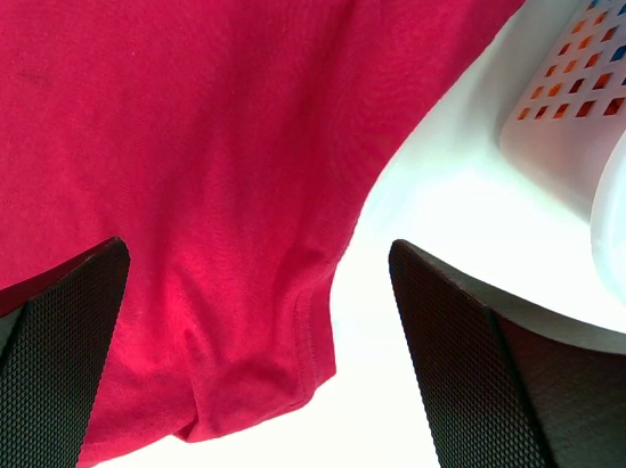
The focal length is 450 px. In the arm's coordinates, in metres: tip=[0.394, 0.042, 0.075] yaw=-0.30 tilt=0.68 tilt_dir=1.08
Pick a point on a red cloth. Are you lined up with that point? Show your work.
Red cloth: pixel (192, 91)
Where the gripper would land if lowered vertically: (240, 209)
Gap right in the picture ≈ -0.020 m
Gap up in the picture ≈ 0.051 m
Picture right, in the arm's axes = (cos(yaw), sin(yaw)) = (cos(-0.30), sin(-0.30)) = (0.955, -0.296)
Picture up, in the arm's axes = (-sin(yaw), cos(yaw)) = (0.296, 0.955)
Move = gap right × picture right + gap up × picture up = -0.020 × (0.955, -0.296) + 0.051 × (0.296, 0.955) = (-0.004, 0.055) m
Target = tip + move = (0.394, 0.042) + (-0.004, 0.055) = (0.390, 0.097) m
Distance to move = √((-0.004)² + 0.055²) = 0.055 m
Lined up (within 0.02 m)? 0.055 ≥ 0.02, so no
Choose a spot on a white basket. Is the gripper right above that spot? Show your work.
White basket: pixel (564, 138)
Where the gripper would land if lowered vertically: (240, 209)
Gap right in the picture ≈ 0.110 m
Gap up in the picture ≈ 0.036 m
Picture right, in the arm's axes = (cos(yaw), sin(yaw)) = (cos(-0.30), sin(-0.30)) = (0.955, -0.296)
Picture up, in the arm's axes = (-sin(yaw), cos(yaw)) = (0.296, 0.955)
Move = gap right × picture right + gap up × picture up = 0.110 × (0.955, -0.296) + 0.036 × (0.296, 0.955) = (0.116, 0.002) m
Target = tip + move = (0.394, 0.042) + (0.116, 0.002) = (0.510, 0.044) m
Distance to move = √(0.116² + 0.002²) = 0.116 m
Lined up (within 0.02 m)? 0.116 ≥ 0.02, so no
